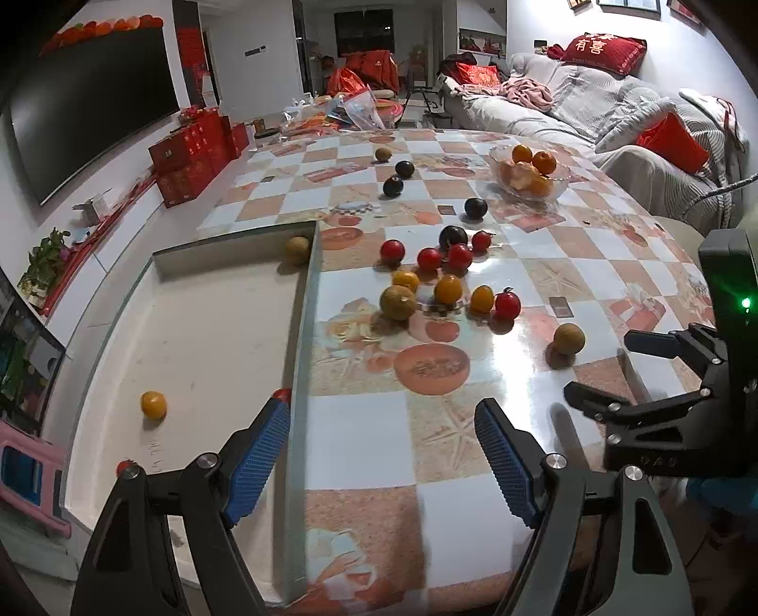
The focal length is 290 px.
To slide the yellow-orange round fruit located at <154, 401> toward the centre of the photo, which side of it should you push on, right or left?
left

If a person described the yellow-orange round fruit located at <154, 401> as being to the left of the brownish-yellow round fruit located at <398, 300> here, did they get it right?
yes

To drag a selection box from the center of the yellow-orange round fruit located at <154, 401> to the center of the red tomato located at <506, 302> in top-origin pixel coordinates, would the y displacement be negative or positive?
negative

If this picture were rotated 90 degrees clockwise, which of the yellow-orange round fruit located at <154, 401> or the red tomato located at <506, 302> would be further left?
the yellow-orange round fruit

